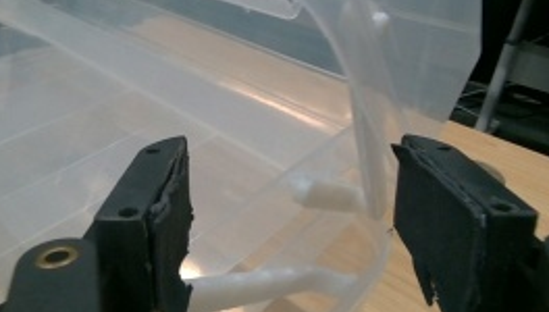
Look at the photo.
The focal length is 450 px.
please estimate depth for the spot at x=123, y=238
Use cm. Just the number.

7.1

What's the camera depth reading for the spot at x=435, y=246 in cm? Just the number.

8.6

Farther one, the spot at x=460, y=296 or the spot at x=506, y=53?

spot at x=506, y=53

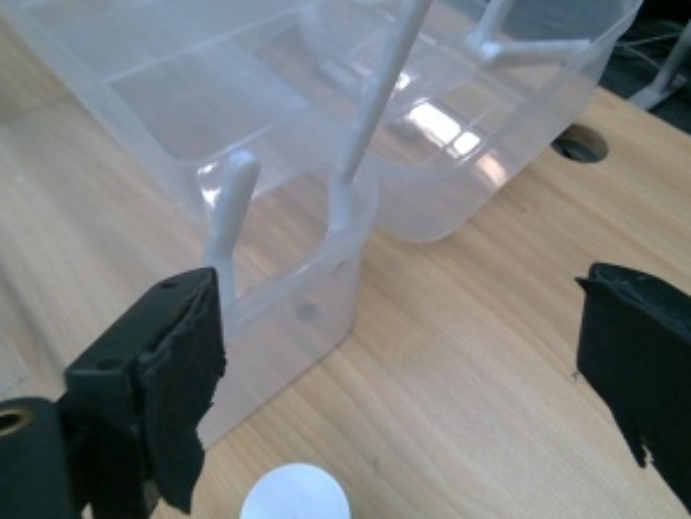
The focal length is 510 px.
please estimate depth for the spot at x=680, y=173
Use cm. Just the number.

38.4

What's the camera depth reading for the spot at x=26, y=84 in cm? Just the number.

41.7

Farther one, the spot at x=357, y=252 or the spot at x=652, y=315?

spot at x=357, y=252

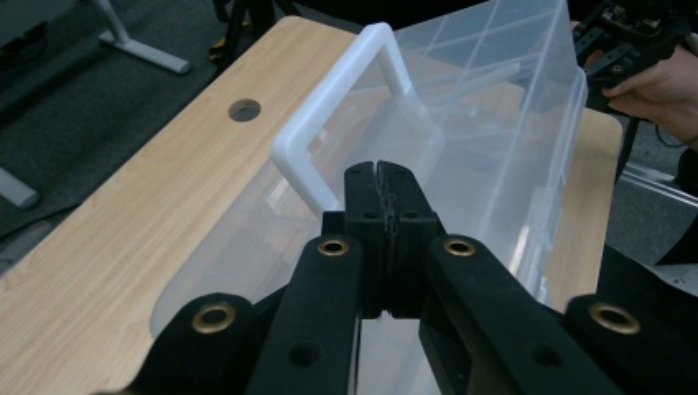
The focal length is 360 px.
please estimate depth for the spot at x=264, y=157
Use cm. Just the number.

49.7

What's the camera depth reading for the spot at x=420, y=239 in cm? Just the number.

8.6

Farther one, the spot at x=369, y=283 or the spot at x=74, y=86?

spot at x=74, y=86

